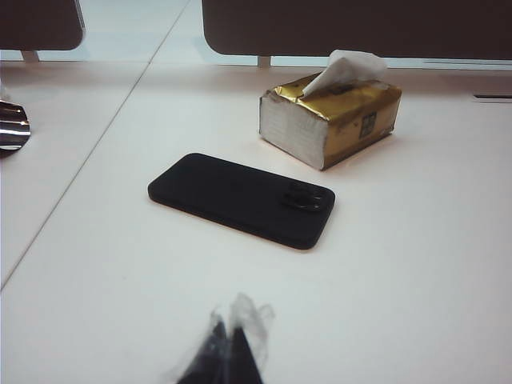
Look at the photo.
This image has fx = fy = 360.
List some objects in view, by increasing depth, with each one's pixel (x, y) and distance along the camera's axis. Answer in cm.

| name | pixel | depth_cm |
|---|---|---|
| black smartphone | [286, 211] | 30.8 |
| gold tissue pack | [322, 129] | 35.3 |
| shiny metallic object | [14, 127] | 40.5 |
| dark desk divider panel | [25, 25] | 57.8 |
| dark desk divider panel | [449, 29] | 60.6 |

